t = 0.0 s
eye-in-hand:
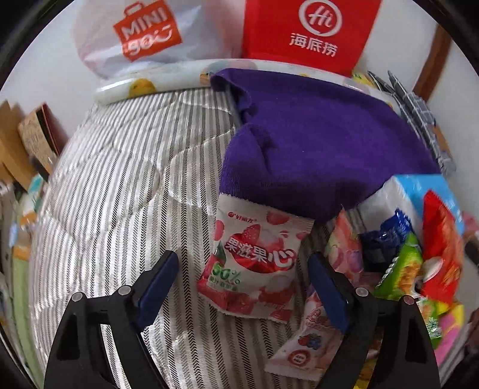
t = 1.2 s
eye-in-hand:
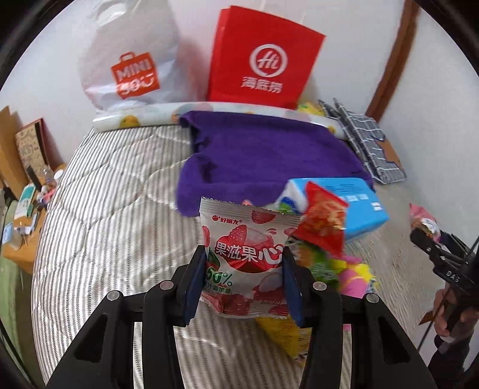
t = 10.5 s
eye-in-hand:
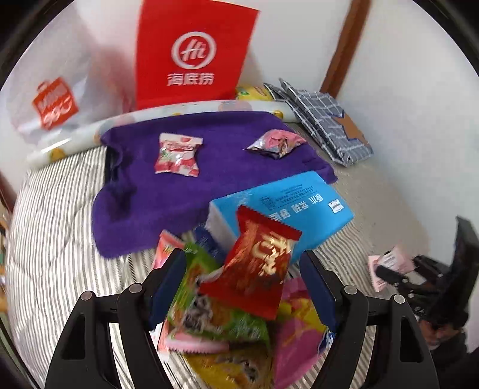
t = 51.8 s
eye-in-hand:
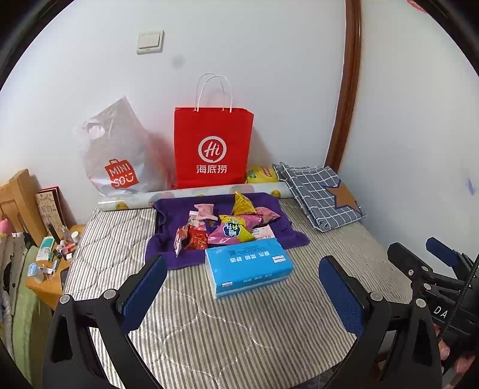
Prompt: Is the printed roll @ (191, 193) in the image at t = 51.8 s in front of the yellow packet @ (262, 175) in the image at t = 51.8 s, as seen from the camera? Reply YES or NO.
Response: YES

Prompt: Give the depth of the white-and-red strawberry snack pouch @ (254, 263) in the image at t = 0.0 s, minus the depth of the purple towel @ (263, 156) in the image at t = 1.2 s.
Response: -0.217 meters

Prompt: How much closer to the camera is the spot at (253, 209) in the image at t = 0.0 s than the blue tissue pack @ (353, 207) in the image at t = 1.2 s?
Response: 0.088 meters

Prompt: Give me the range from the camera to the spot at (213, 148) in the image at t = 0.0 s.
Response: roughly 0.172 meters

